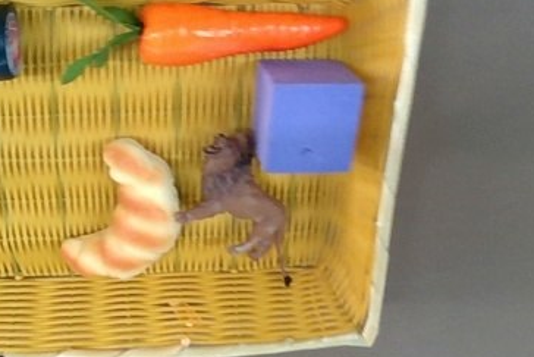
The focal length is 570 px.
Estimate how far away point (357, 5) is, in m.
0.384
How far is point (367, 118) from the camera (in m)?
0.396
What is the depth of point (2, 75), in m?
0.360
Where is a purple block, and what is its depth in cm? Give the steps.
Position in the image: (310, 100)
Endpoints: (309, 60), (309, 172)
Span in the image = 172 - 60 = 112 px
Real span: about 7.7 cm
Depth = focal length * real span / span in the image = 570 * 7.7 / 112 = 39.2 cm
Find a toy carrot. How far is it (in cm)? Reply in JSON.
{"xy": [179, 34], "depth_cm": 36.2}
